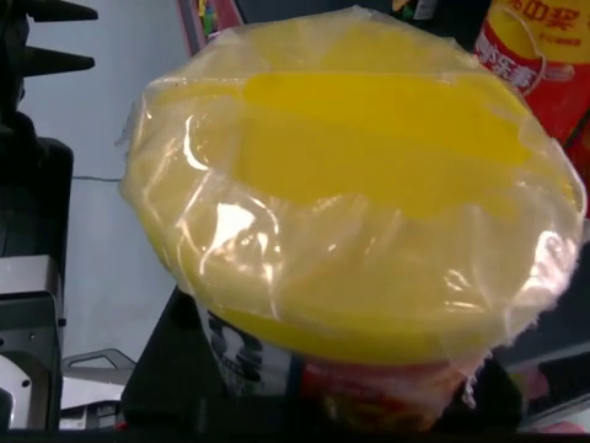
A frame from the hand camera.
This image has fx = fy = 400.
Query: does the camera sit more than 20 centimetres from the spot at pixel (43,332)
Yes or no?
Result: Yes
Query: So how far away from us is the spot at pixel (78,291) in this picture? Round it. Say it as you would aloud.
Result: One hundred twenty-six centimetres
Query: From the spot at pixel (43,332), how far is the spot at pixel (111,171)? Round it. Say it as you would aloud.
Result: One hundred twenty-two centimetres
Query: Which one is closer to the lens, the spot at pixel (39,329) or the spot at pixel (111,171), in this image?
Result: The spot at pixel (39,329)
